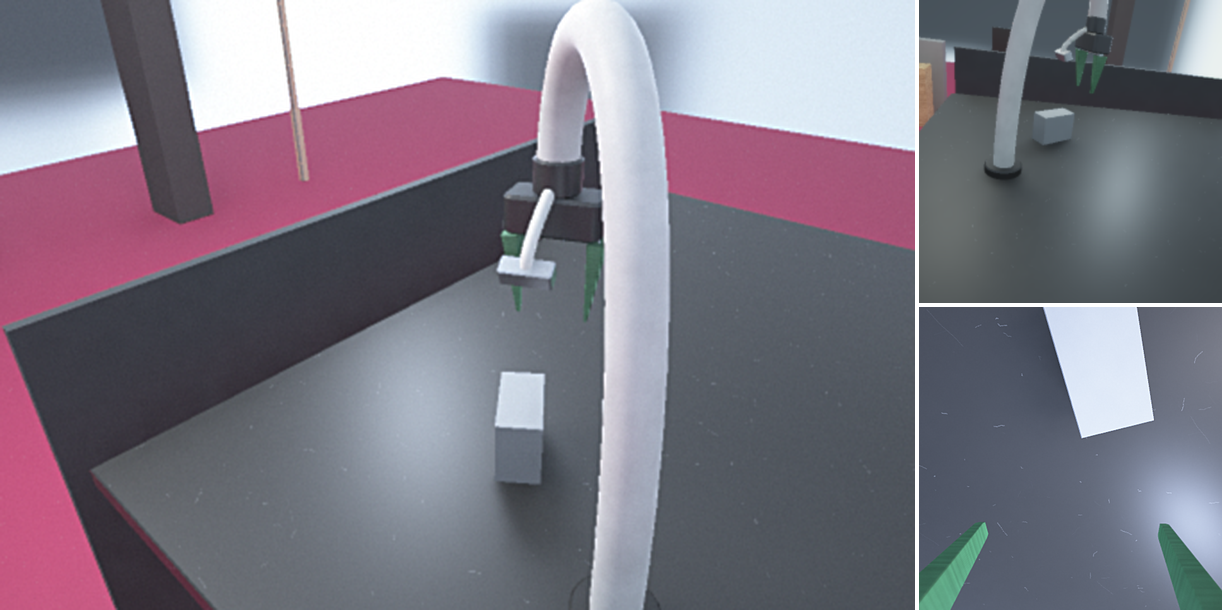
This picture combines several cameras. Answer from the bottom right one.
nearest pick (the block located at (1102,365), the surface at (1062,571)): The block located at (1102,365).
Euclidean the surface at (1216,557)–the block located at (1102,365): 33 centimetres.
lens-to-surface at (1003,582) distance: 37 centimetres.
foreground pick, the surface at (1143,552) vs the surface at (1066,350): The surface at (1066,350).
camera-to-surface at (1216,557) distance: 30 centimetres.
